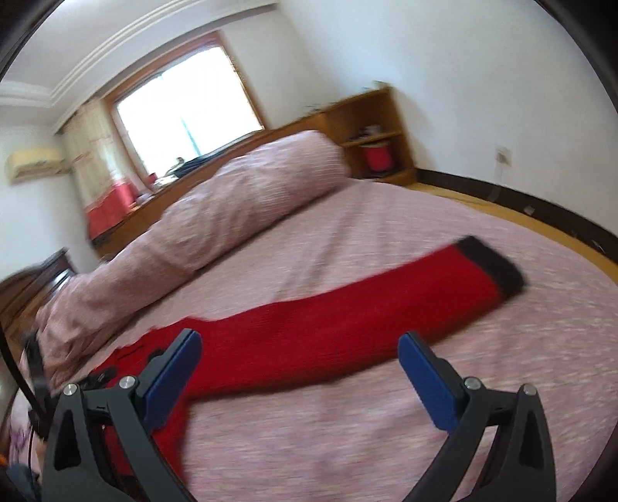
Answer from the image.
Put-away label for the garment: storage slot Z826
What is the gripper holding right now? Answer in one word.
Nothing
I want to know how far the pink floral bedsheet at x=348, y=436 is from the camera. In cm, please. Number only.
13.9
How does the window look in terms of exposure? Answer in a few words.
Very bright and overexposed
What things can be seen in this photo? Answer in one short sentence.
There is a bed with pink bedding, a red garment with a dark cuff, a window, a curtain, wooden shelving, an air conditioner and a gripper.
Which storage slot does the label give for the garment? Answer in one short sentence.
The label gives storage slot Z826.
